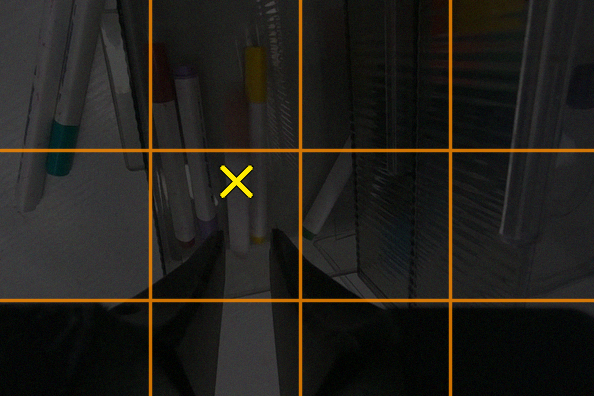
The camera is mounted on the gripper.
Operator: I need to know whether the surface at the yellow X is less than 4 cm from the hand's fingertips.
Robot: no
